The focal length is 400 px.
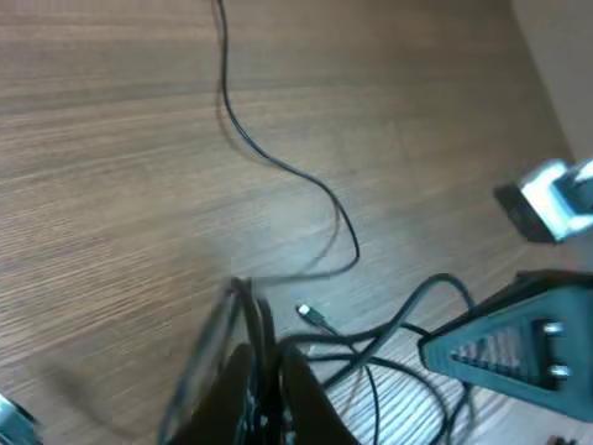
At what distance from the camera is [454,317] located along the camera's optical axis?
0.460 meters

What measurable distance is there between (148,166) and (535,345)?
0.271m

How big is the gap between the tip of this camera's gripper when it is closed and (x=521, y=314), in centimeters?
16.1

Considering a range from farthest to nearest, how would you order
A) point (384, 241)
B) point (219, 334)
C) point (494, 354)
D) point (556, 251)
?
point (556, 251) > point (384, 241) > point (219, 334) > point (494, 354)

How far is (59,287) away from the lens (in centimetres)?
24.8

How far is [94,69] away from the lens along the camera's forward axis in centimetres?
29.4

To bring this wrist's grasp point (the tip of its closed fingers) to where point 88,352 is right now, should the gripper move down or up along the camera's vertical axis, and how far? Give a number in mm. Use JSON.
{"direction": "down", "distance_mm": 50}

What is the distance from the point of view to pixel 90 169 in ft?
0.904

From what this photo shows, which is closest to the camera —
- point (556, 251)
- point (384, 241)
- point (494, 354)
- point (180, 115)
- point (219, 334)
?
point (494, 354)

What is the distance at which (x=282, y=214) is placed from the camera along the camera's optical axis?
0.360m

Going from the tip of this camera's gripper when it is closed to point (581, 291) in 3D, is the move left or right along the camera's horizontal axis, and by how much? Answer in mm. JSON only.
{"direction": "right", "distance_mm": 139}

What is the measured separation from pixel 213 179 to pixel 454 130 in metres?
0.371

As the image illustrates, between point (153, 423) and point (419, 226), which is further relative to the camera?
point (419, 226)

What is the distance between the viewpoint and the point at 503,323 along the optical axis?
0.683ft

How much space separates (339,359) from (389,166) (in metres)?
0.221

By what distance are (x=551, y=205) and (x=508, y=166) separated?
1.474ft

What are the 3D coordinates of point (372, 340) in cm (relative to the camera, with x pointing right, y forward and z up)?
(7.1, 38.4, -11.2)

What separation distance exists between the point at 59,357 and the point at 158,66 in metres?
0.233

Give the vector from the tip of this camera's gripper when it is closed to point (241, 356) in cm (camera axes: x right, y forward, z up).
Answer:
(-0.5, -1.2, 0.6)

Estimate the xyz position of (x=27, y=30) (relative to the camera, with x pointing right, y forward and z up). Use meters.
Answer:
(-0.192, 0.273, 0.138)

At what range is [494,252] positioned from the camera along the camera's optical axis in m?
0.537

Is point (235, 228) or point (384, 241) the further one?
point (384, 241)

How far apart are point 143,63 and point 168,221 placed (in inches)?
5.25

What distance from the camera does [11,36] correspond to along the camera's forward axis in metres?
0.266

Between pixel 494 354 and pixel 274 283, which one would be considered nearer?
pixel 494 354

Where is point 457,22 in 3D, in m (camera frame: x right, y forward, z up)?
(0.251, 0.638, 0.312)

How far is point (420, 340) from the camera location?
0.754 ft
